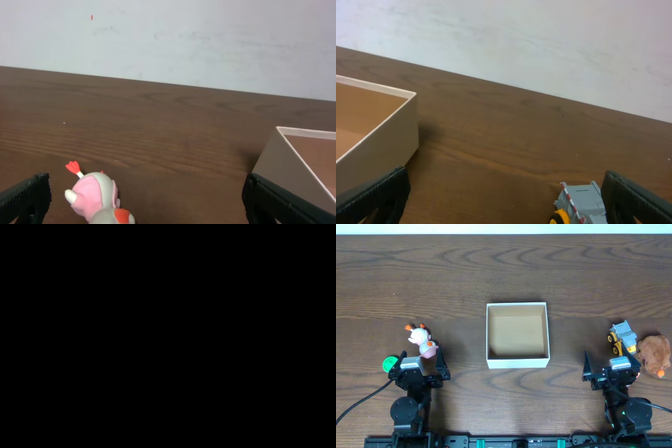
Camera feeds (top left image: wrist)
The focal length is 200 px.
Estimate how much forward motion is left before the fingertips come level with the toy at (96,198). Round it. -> 8 cm.
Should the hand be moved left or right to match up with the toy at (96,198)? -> Left.
